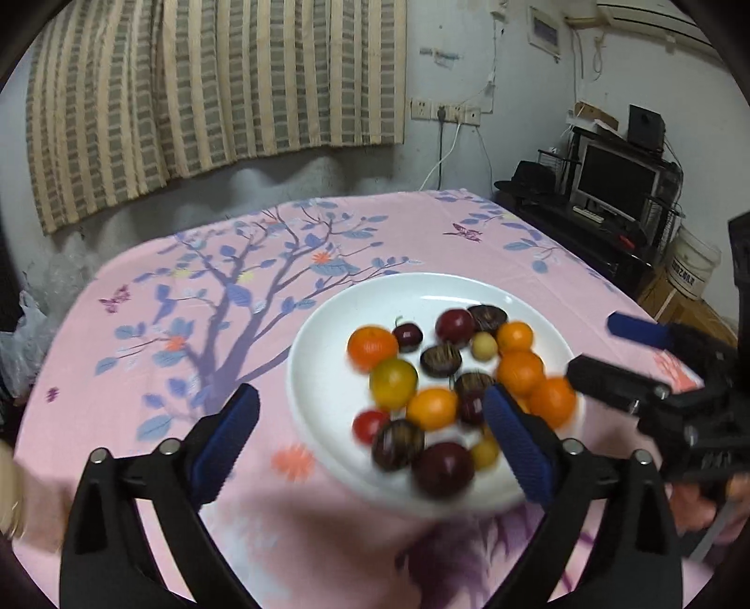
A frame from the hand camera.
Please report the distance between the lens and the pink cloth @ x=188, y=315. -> 30.7 centimetres from the camera.
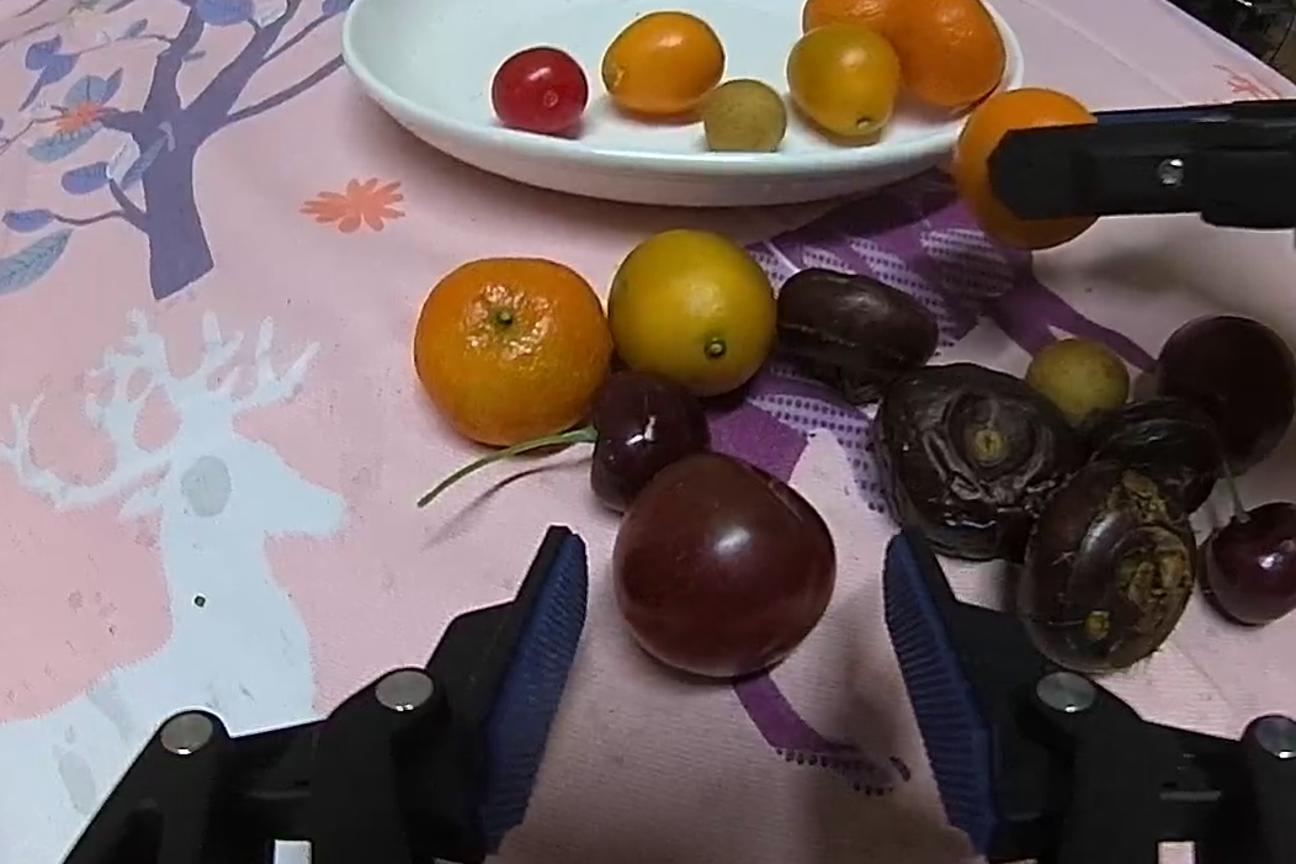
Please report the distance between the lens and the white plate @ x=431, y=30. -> 26.9 centimetres from the camera.
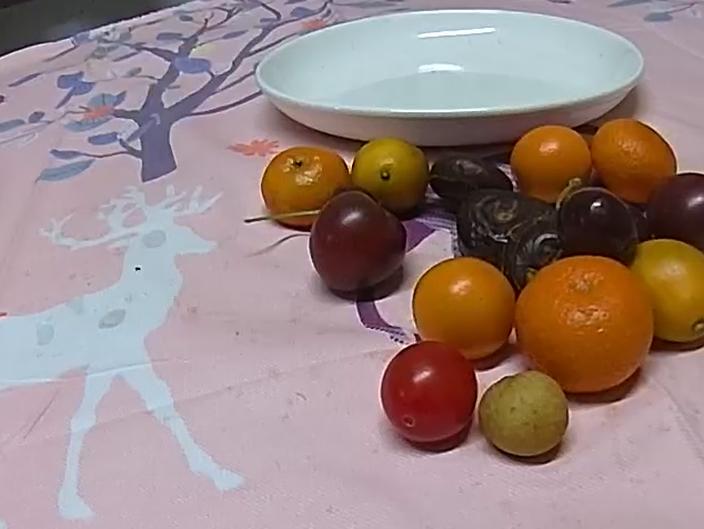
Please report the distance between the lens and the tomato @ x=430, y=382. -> 20.1 centimetres from the camera.
